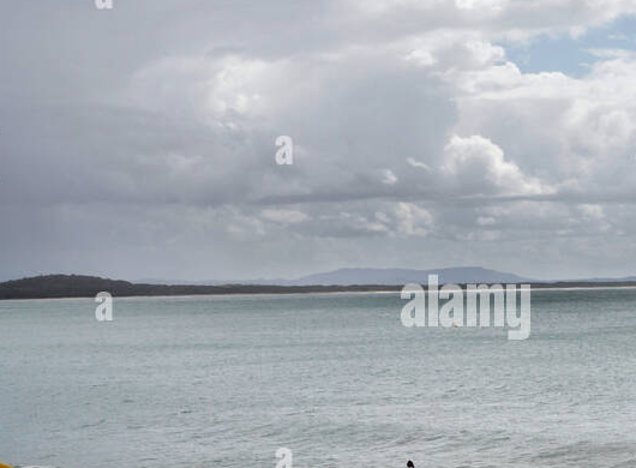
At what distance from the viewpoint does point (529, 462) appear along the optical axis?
29050mm

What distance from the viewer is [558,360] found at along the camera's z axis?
68.2m

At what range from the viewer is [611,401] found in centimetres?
4349

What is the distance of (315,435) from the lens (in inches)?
1469

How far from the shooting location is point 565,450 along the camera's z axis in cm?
3067

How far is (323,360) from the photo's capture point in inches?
2984

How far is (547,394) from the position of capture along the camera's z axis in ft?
155

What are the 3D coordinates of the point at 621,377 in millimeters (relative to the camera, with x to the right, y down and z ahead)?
(14794, 6954, 54788)

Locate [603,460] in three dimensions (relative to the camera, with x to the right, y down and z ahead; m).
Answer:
(7.31, 5.79, 28.65)

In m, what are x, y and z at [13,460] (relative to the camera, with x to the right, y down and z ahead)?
(-8.46, 6.38, 33.06)

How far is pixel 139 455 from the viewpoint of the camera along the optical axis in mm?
33355

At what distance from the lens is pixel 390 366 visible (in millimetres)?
67375
